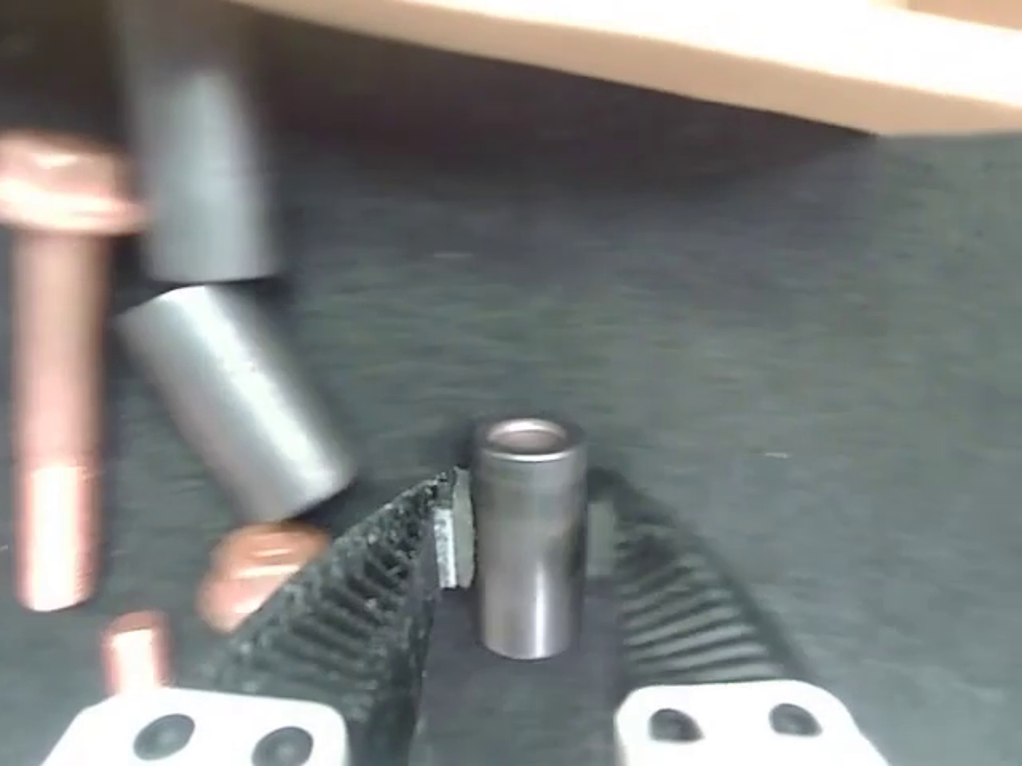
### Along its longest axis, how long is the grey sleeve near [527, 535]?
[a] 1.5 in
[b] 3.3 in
[a]

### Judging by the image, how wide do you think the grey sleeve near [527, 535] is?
0.6 in.

